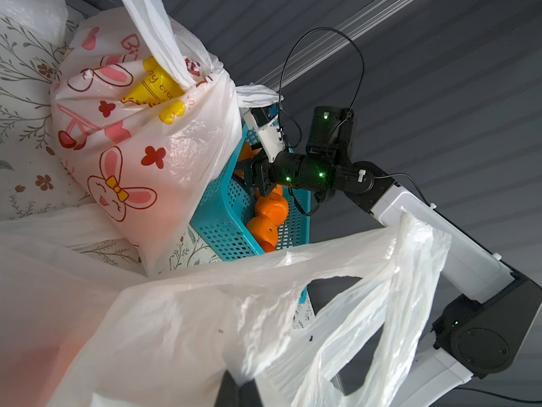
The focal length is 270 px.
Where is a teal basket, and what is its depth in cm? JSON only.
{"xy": [224, 212], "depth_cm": 35.7}
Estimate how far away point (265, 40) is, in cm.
61.6
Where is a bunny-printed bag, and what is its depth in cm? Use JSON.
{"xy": [147, 137], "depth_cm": 26.6}
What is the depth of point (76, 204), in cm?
29.9
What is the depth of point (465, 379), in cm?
36.7
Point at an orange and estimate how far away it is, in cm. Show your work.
Pixel: (272, 207)
Endpoints: (257, 199), (287, 215)
Apparent size = √((287 − 257)² + (215 − 199)²) = 34 px
Real size ≈ 7.3 cm
Distance = focal length × real size ÷ apparent size = 270 × 7.3 ÷ 34 = 58.0 cm
